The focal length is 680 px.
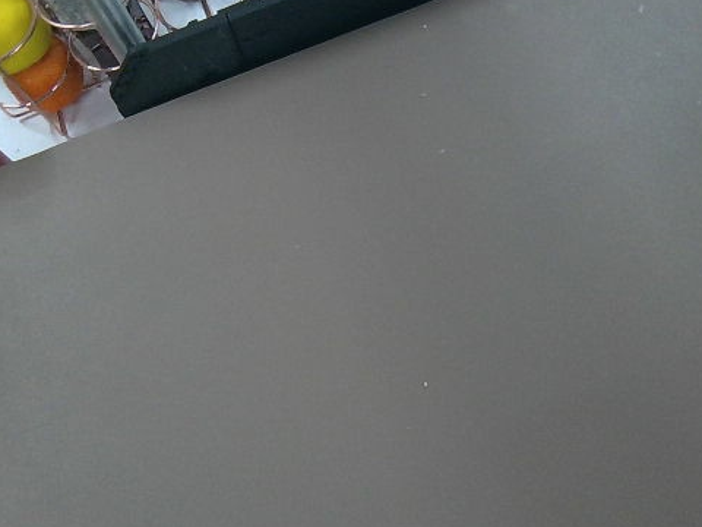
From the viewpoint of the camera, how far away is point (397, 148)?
0.487 meters

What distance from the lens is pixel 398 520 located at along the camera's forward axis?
0.397 meters

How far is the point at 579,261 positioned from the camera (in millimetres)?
441

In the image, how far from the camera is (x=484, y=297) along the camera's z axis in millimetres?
440

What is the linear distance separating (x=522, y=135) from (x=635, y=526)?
0.259 m

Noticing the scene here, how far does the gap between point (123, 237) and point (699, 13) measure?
45.1 cm

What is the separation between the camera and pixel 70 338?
465 millimetres

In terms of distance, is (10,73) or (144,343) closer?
(144,343)

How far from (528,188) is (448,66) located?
116 millimetres

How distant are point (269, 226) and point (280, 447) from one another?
0.151 m

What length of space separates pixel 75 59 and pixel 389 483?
50.8cm

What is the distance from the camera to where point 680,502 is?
38.3 centimetres

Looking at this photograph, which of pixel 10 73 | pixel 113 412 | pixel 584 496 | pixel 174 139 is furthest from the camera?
pixel 10 73

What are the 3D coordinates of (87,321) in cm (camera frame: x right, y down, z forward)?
(-18.2, 4.0, 46.8)

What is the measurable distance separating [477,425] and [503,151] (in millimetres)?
190

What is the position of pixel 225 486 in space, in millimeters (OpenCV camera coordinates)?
(-76, 136, 416)

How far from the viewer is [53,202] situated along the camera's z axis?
50.7 cm

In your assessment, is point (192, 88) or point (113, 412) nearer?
point (113, 412)

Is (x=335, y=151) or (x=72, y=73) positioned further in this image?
(x=72, y=73)

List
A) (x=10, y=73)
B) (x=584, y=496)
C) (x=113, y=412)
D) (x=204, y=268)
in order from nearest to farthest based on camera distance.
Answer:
1. (x=584, y=496)
2. (x=113, y=412)
3. (x=204, y=268)
4. (x=10, y=73)

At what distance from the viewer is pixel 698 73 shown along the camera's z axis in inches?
18.89

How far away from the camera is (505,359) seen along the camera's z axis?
0.424m

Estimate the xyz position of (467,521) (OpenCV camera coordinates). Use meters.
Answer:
(0.067, 0.148, 0.393)
